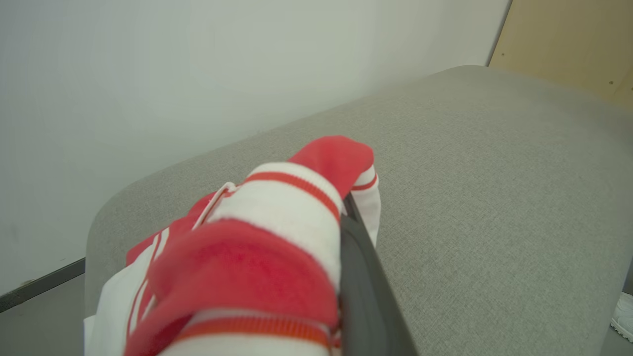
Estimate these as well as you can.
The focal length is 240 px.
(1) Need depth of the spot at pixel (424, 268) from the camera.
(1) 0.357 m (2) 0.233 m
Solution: 2
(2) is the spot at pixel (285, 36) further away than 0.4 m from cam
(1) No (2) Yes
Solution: 2
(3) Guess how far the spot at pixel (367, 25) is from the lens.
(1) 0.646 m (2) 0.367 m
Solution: 1
